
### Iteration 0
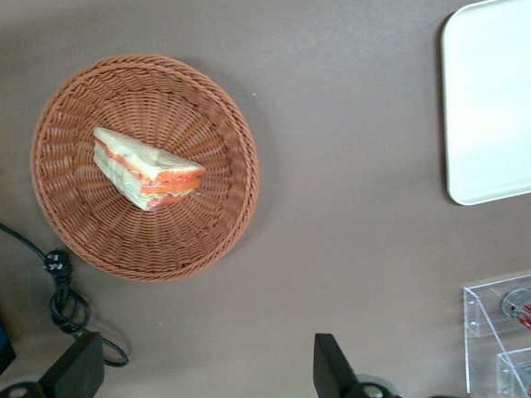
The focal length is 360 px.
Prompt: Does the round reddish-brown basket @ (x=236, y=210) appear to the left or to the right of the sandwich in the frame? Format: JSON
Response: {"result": "right"}

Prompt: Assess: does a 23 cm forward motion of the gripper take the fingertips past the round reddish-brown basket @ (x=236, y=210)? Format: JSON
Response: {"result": false}


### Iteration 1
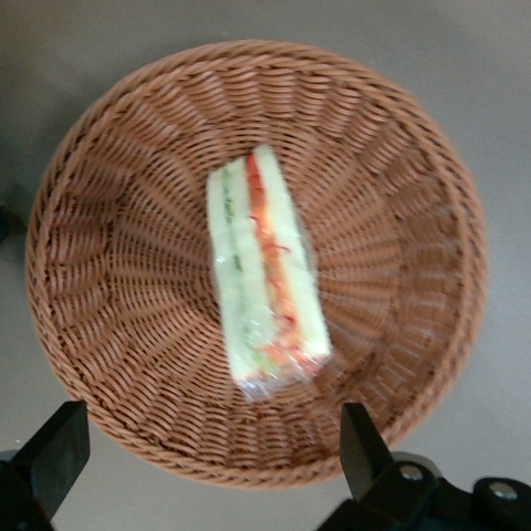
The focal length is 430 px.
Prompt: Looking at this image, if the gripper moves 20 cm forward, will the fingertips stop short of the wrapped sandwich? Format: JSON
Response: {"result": false}

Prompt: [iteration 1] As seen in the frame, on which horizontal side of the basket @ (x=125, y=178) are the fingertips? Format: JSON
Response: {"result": "right"}

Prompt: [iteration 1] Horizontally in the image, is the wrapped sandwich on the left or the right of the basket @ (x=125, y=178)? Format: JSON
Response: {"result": "right"}

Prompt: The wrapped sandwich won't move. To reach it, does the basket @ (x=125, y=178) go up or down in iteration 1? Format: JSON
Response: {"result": "down"}

